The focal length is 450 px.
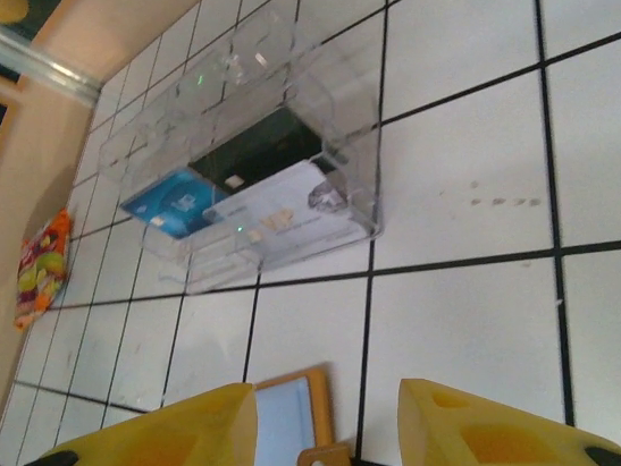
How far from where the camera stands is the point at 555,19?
0.227 meters

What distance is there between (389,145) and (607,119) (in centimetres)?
11.7

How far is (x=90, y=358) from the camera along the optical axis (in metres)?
0.478

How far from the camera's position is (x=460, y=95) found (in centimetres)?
25.6

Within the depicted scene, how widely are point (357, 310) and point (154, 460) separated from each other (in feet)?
0.631

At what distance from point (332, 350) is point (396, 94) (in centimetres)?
16.6

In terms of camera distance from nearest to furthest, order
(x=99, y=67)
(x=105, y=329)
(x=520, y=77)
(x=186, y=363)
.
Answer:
(x=520, y=77) → (x=186, y=363) → (x=105, y=329) → (x=99, y=67)

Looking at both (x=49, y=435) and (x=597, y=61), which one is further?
(x=49, y=435)

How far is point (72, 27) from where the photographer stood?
0.715 m

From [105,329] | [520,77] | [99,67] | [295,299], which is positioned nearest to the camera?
[520,77]

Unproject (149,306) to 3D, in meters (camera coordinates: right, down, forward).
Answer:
(-0.153, 0.070, 0.426)

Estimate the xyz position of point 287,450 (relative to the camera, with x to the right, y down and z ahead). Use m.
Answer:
(-0.013, 0.123, 0.250)

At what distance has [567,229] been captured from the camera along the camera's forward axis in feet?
0.630

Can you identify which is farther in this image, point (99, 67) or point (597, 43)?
point (99, 67)

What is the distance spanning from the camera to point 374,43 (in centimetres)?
31.9

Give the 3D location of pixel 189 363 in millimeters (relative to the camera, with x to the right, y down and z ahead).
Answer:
(-96, 103, 353)

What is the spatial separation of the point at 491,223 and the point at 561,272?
0.040 meters

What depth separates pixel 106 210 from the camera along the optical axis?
0.586 m

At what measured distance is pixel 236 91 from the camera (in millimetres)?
266

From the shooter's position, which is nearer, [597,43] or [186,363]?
[597,43]

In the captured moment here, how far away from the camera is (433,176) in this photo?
0.819 ft

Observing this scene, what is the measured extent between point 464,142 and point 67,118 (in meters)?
0.803

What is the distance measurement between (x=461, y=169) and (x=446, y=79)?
0.062m
